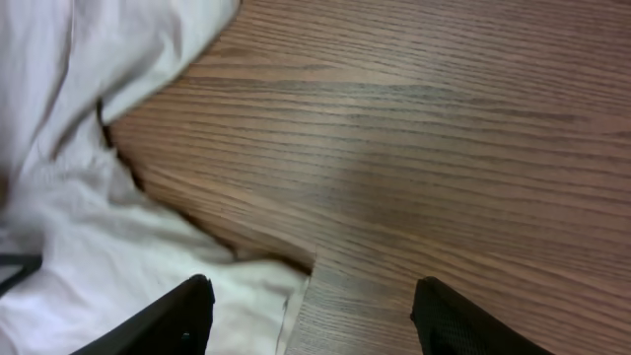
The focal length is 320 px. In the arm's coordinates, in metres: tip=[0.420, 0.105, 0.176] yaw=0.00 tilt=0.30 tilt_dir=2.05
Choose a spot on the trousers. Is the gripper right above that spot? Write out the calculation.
Trousers: at (266, 286)
Going straight down, the gripper lands at: (344, 183)
Gap right in the image ≈ -0.072 m
Gap up in the image ≈ -0.101 m
Image right, in the arm's axes = (cos(yaw), sin(yaw)) = (cos(0.00), sin(0.00)) = (1.000, 0.000)
Image up, in the arm's axes = (-sin(yaw), cos(yaw)) = (0.000, 1.000)
Move = gap right · image right + gap up · image up = -0.072 · (1.000, 0.000) + (-0.101) · (0.000, 1.000) = (-0.072, -0.101) m
Target = tip + move = (0.420, 0.105) + (-0.072, -0.101) = (0.348, 0.004) m
Length of the move = √((-0.072)² + (-0.101)²) = 0.124 m
Lined up (within 0.02 m)? 0.124 ≥ 0.02, so no
